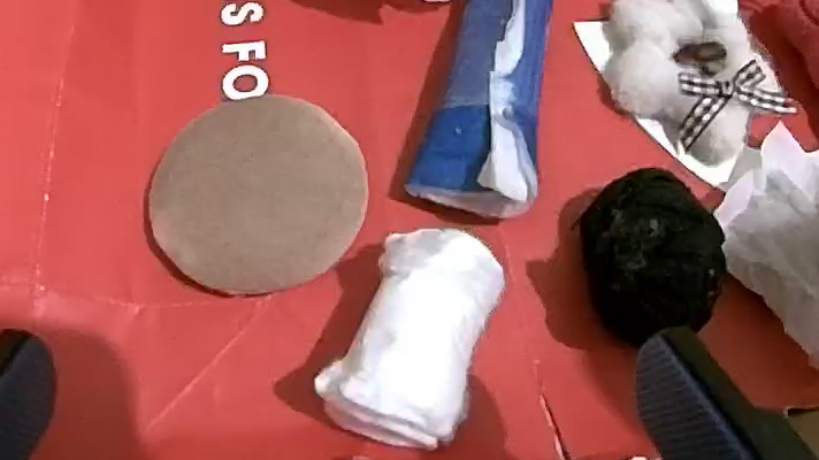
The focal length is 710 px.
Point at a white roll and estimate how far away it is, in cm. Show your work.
Location: (418, 337)
Edge pixels: (369, 438), (472, 236)
Size in the image = √((472 - 369)² + (438 - 236)²) = 227 px
True size ≈ 4.9 cm
Depth = focal length · true size / size in the image = 710 · 4.9 / 227 = 15.3 cm
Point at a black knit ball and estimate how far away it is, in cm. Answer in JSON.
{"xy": [653, 251], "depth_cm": 14.4}
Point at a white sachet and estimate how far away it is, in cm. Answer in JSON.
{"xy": [803, 245], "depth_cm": 16.4}
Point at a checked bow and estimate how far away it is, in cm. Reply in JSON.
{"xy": [709, 106], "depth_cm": 18.7}
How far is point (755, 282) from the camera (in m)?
0.160
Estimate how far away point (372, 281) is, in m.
0.170
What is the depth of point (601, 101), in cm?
20.1
